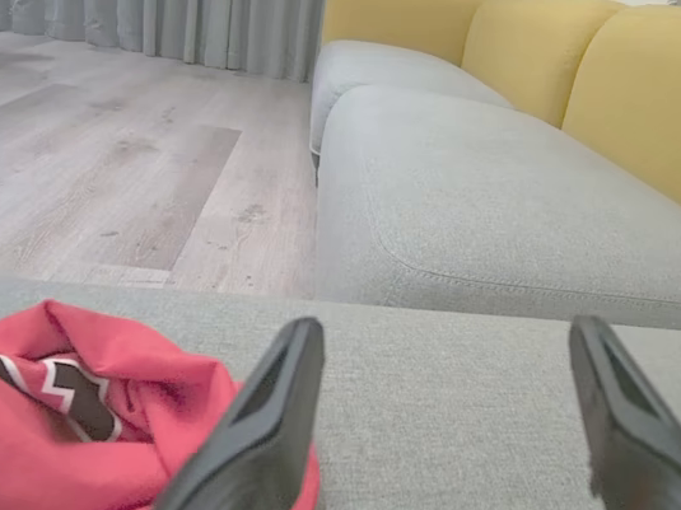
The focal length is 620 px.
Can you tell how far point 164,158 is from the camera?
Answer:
186.9 centimetres
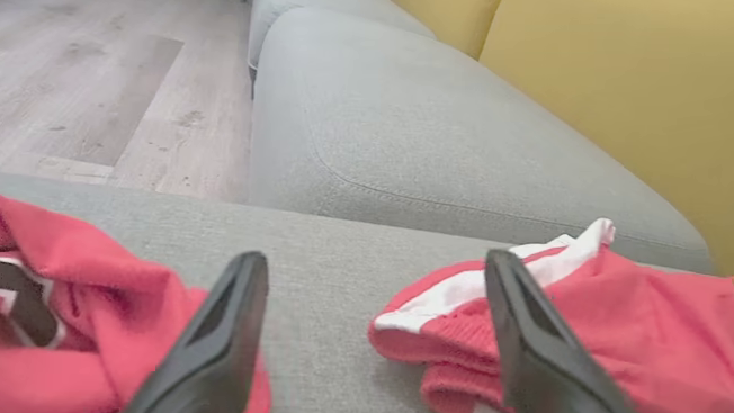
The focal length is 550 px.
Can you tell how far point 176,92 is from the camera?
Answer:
161.0 centimetres
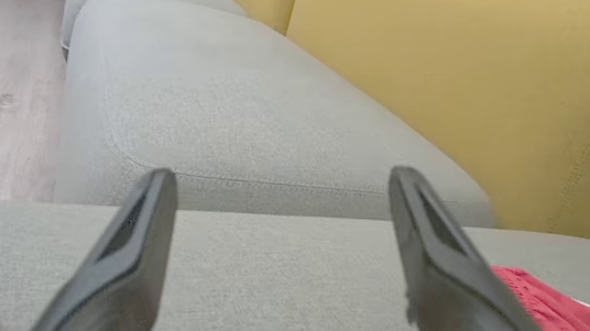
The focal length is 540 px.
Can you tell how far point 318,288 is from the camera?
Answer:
34.9 centimetres
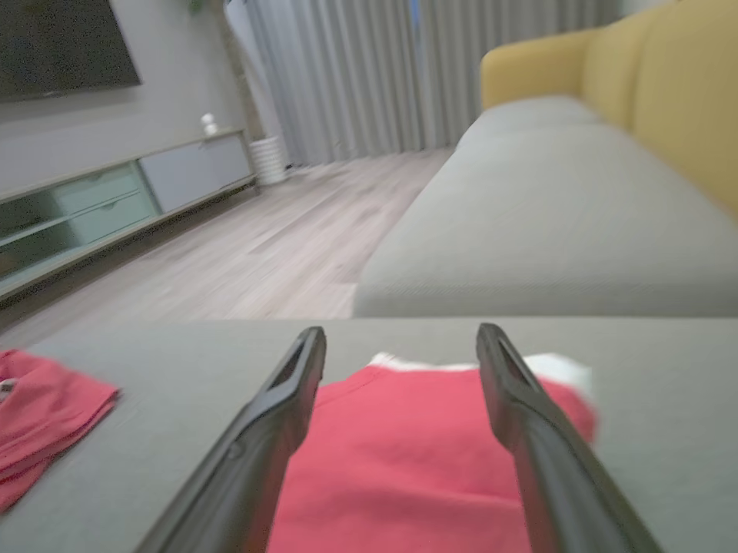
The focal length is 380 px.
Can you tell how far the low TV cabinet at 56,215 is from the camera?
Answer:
184.9 centimetres
